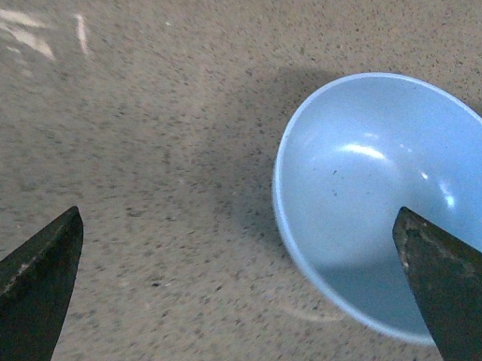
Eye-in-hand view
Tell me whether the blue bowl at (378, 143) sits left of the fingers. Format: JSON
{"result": false}

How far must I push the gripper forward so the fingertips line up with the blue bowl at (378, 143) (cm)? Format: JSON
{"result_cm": 12.4}

